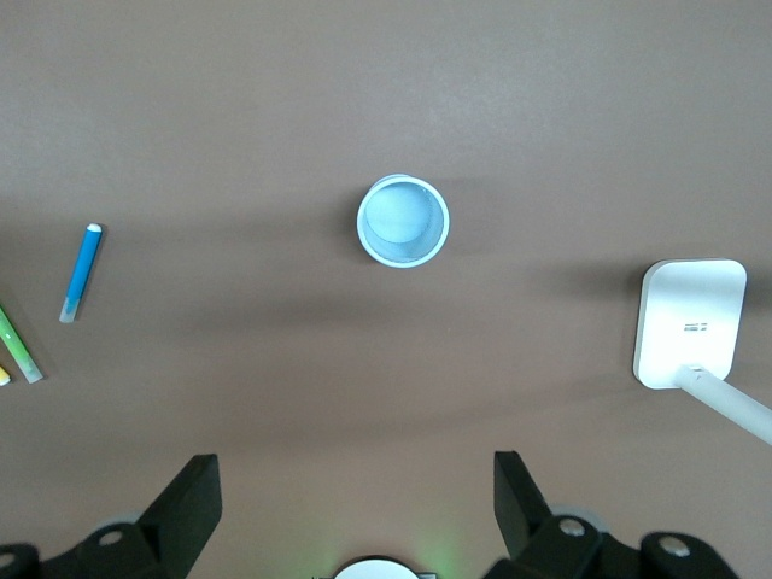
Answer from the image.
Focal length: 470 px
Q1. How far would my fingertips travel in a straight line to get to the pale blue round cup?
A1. 41.0 cm.

